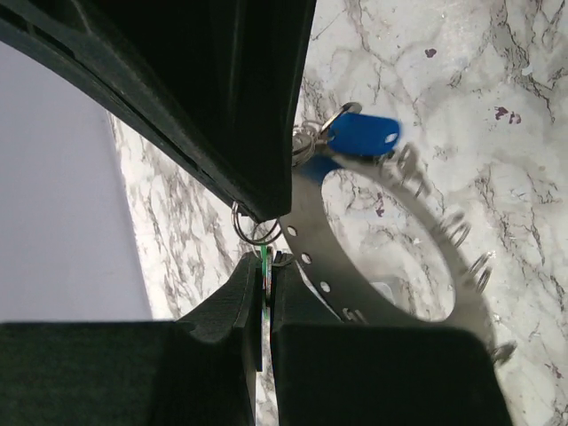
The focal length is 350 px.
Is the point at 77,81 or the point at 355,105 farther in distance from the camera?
the point at 355,105

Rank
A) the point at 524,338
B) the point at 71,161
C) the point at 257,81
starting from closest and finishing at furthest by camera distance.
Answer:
the point at 257,81
the point at 524,338
the point at 71,161

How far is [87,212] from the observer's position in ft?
2.031

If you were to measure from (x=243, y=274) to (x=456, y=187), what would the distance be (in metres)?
0.262

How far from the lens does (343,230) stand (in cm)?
39.0

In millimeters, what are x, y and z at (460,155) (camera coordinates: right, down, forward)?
(152, -54, 304)

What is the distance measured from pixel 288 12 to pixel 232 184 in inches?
1.94

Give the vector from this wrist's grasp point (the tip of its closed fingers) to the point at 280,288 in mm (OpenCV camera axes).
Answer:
(5, 2, -48)

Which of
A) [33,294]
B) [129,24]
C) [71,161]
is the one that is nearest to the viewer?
[129,24]

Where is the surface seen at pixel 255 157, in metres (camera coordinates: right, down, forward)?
(-0.010, -0.018, 0.105)

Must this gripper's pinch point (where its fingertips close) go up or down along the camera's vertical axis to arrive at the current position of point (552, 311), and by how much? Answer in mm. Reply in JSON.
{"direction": "down", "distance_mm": 60}

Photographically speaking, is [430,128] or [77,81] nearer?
[77,81]

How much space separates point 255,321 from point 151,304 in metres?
0.657

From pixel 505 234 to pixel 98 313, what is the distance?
63.9 cm

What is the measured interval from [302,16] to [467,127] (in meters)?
0.254

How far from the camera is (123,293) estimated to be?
25.96 inches

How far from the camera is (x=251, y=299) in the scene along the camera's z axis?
93mm

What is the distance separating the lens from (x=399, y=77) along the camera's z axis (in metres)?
0.322

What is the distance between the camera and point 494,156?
0.288 meters

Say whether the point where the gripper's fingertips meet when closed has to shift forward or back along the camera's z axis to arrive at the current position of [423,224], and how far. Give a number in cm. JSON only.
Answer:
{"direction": "forward", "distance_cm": 18.6}

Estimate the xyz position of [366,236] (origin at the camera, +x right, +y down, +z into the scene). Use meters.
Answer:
(0.085, 0.021, 0.373)

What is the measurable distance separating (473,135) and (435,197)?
0.063 meters

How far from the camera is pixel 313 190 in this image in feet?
0.515

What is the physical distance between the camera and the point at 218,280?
0.537m

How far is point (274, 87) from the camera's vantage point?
104mm

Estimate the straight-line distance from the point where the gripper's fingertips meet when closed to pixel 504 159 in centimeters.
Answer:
24.0

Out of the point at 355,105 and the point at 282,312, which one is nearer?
the point at 282,312
